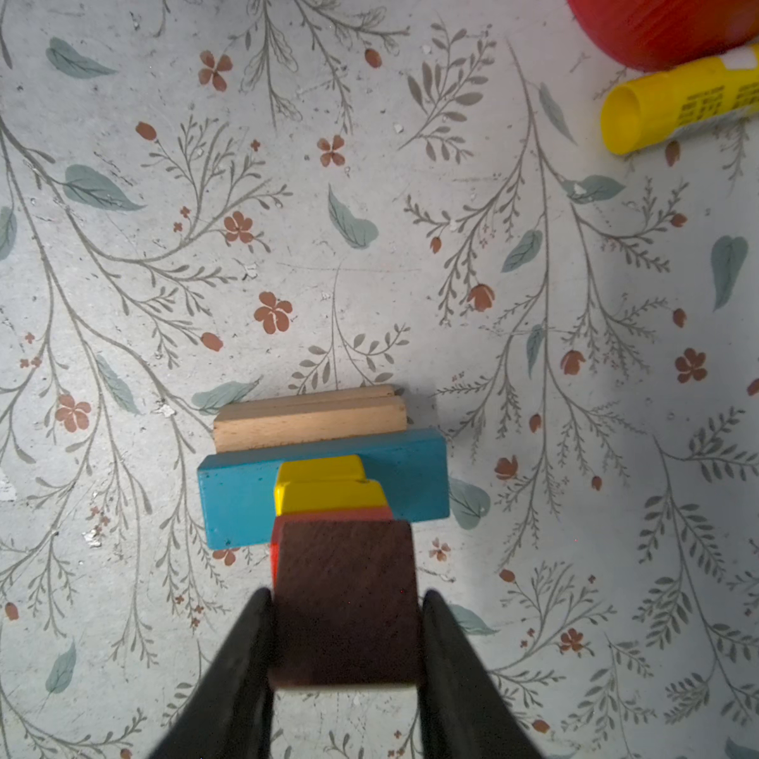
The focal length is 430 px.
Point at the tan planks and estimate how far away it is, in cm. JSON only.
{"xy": [309, 418], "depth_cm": 16.5}
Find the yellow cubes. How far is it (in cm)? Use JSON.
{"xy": [322, 482], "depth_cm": 13.1}
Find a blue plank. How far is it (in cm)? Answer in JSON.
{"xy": [236, 492], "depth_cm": 15.1}
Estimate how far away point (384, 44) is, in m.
0.176
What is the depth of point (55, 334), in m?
0.181
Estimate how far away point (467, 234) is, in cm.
18.9
